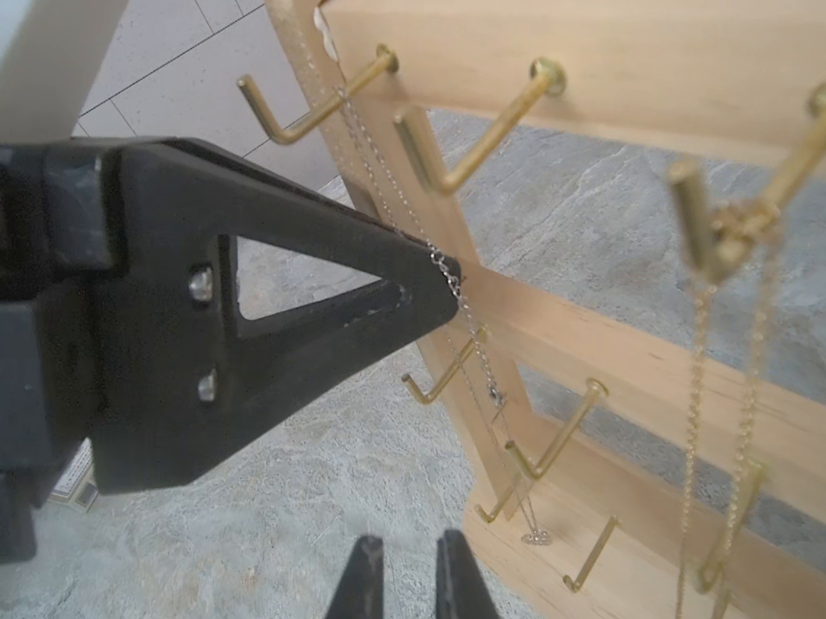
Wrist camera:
**If we only count the gripper's forward direction, how far is the gold hook at (547,76) from the fingertips? Answer in a sentence.**
In the pointing direction, the distance still to close between the jaws and the gold hook at (547,76) is 2.7 centimetres.

**Using the camera on my hand, how far up or down is the gold hook at (547,76) from where I point? Answer in a sentence.**
The gripper's vertical error to the gold hook at (547,76), expressed in its own frame, is 7.4 centimetres up.

**Give me the side offset to the gold hook at (547,76), measured from the fingertips. Answer in a sentence.**
The left/right displacement of the gold hook at (547,76) relative to the tool tip is 2.2 centimetres to the right.

